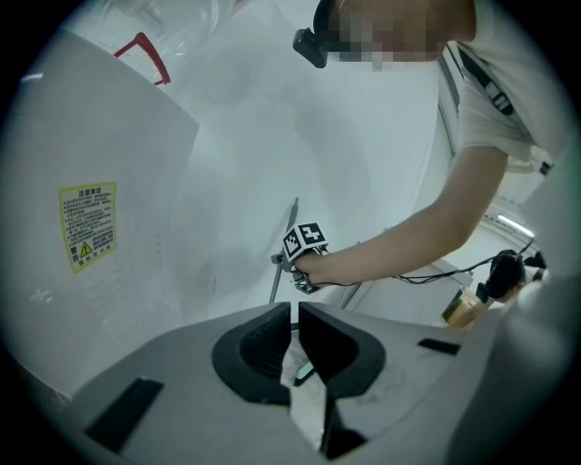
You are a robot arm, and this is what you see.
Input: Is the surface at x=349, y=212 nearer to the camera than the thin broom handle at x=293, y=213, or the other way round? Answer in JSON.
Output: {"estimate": "thin broom handle at x=293, y=213"}
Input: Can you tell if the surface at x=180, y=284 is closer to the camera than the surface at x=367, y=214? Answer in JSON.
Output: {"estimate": true}
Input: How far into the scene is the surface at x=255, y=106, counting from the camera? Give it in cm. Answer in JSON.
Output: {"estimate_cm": 28.0}
